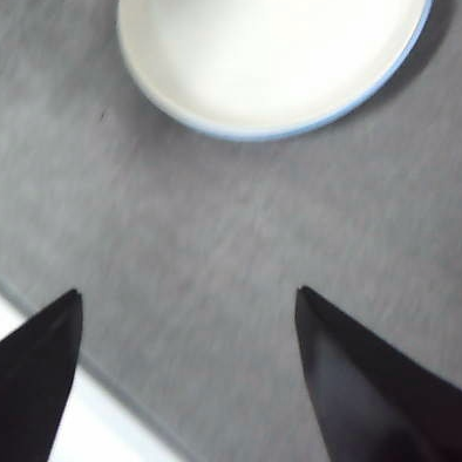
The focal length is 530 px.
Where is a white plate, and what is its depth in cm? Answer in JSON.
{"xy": [269, 11], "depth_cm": 37.0}
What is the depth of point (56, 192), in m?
0.41
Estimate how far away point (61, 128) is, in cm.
42.4
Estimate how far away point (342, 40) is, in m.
0.34
